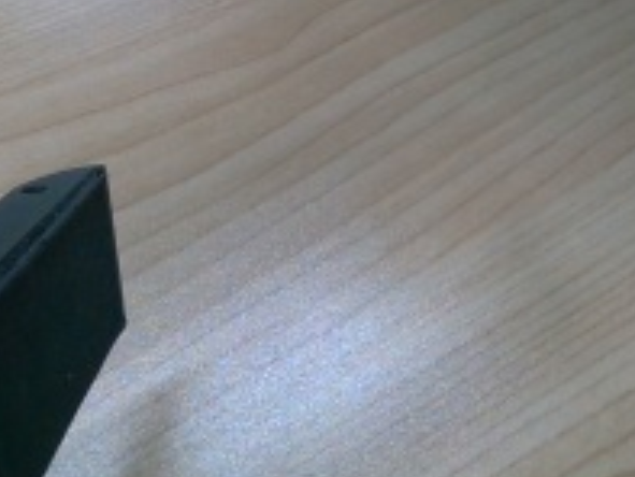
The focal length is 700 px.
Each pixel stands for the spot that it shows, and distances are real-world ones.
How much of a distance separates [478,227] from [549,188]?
0.067ft

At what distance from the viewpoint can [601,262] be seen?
0.145m

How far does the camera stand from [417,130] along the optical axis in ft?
0.527

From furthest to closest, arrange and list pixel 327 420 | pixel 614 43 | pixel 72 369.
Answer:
pixel 614 43 → pixel 327 420 → pixel 72 369

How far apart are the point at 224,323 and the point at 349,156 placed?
1.88 inches

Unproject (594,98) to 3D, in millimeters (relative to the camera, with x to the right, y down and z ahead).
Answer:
(68, -35, 168)

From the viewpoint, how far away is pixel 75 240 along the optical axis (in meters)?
0.090

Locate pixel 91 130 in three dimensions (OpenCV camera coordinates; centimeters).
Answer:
(-4.9, -2.4, 15.6)

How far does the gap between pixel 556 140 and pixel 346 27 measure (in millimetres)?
59

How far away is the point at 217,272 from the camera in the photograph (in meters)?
0.140

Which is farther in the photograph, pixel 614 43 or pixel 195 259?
pixel 614 43

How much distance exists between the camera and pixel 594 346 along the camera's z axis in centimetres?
13.5

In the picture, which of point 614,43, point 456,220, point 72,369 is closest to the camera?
point 72,369

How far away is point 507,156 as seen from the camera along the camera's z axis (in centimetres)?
15.8

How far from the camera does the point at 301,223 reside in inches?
5.75

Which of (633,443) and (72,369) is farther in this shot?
(633,443)

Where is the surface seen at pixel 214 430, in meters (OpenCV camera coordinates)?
(-0.018, 0.033, 0.124)

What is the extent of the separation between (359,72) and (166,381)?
0.283ft

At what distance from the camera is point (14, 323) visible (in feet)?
0.247

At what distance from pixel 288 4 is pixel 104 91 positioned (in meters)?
0.052

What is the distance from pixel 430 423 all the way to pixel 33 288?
75mm

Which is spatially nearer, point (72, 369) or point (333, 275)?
point (72, 369)

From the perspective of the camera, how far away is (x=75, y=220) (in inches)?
3.52
